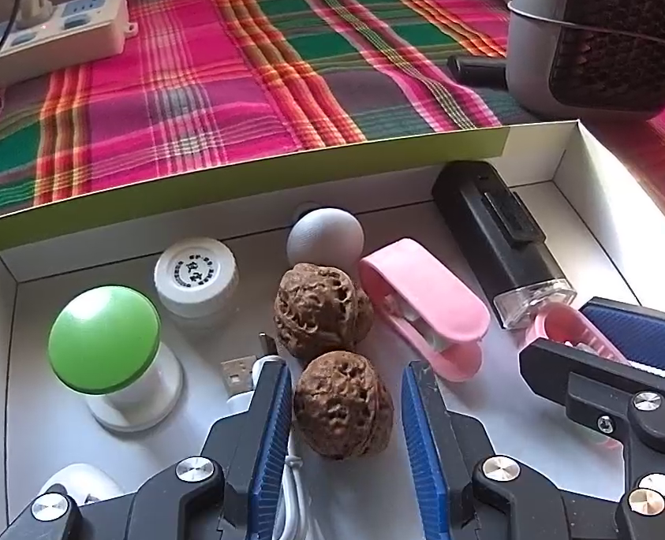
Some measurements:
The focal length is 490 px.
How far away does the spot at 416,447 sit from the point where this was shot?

0.095 meters.

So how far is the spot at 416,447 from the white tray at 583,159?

0.150 meters.

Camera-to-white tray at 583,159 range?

0.183 meters.

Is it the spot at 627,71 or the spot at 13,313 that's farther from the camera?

The spot at 627,71.

